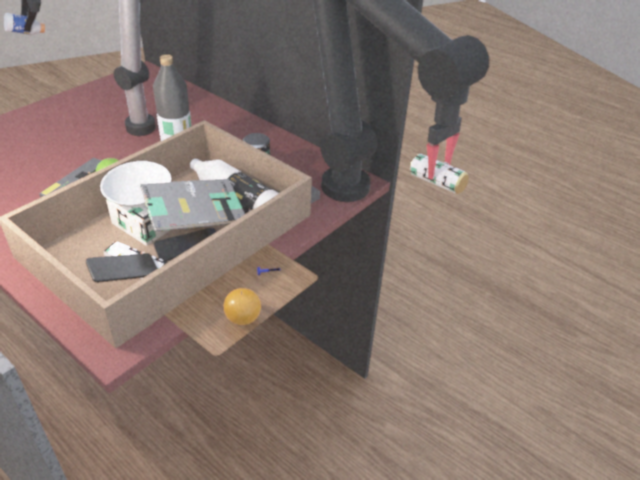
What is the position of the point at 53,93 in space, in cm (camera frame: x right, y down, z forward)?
(-169.3, -93.1, 388.6)

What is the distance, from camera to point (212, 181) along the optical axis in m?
1.50

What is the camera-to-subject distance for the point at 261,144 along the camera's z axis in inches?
64.88

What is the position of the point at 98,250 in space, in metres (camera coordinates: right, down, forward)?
(-0.530, 0.025, 1.464)

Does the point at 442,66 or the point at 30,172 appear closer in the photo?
the point at 442,66

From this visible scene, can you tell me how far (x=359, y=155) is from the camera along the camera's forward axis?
157.1 cm

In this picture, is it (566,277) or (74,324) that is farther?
(566,277)

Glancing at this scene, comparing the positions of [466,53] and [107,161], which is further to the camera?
[107,161]

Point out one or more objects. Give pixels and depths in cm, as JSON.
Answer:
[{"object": "can", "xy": [441, 174], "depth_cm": 139.3}, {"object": "bottle", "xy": [19, 24], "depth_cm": 188.5}]

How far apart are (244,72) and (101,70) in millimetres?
2637

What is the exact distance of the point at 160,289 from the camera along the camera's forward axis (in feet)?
4.17

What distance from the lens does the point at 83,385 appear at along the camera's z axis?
2244 millimetres

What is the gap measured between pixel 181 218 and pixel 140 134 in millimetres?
586

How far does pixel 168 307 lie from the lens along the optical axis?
1320 mm

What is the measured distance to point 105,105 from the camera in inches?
78.47

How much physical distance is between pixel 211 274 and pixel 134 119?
0.71m

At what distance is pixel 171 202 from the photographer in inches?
55.66

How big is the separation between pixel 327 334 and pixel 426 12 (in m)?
3.77
